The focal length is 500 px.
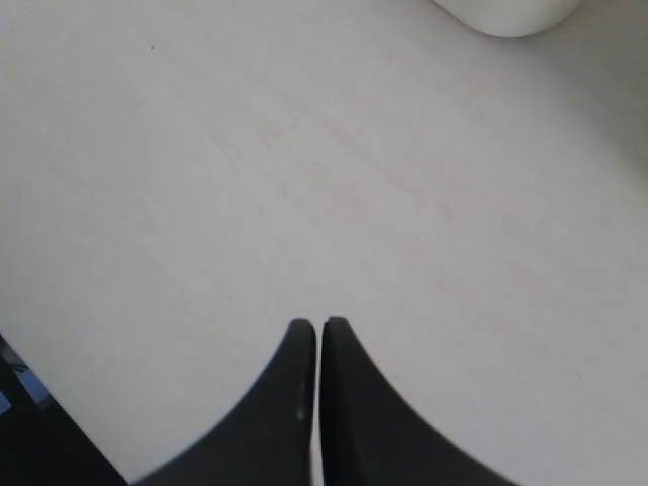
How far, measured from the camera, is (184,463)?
0.207 feet

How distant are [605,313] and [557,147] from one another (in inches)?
3.89

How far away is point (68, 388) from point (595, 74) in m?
0.37

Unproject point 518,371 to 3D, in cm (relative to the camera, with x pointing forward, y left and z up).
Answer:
(28.3, -11.0, -8.4)

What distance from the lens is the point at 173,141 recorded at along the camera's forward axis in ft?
1.05

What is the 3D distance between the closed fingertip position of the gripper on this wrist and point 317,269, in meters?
0.18

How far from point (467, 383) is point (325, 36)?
22.7 cm

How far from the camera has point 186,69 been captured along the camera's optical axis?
0.33m

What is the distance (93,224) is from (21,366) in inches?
3.87

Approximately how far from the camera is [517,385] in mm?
281

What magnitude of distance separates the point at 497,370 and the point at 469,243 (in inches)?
2.87

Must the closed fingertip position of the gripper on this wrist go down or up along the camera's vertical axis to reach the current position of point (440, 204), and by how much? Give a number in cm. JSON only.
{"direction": "up", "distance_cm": 4.3}

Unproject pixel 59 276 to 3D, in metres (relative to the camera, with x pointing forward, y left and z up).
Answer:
(0.312, 0.163, -0.034)

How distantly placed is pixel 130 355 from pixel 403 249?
0.575 ft

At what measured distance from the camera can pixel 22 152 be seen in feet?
1.07

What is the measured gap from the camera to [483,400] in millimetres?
281

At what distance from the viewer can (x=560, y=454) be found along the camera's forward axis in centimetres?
27.4

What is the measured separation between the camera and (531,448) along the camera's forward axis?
27.6cm

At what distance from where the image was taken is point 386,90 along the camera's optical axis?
0.31 meters

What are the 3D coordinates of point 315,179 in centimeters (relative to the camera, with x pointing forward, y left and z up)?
(30.6, 0.5, 2.6)

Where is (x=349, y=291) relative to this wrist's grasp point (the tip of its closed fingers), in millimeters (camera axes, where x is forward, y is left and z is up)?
(176, -17, -9)

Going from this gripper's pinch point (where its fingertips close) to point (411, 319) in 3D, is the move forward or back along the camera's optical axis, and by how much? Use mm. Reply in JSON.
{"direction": "forward", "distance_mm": 171}
